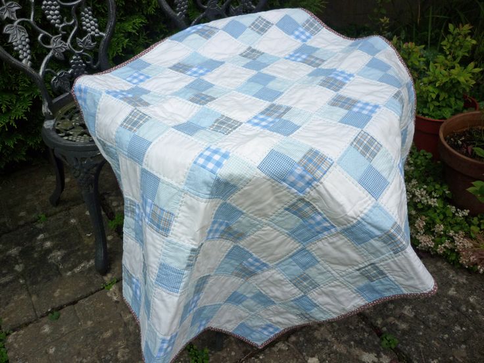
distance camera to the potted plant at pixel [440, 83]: 215 centimetres.
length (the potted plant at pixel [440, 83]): 45 centimetres.
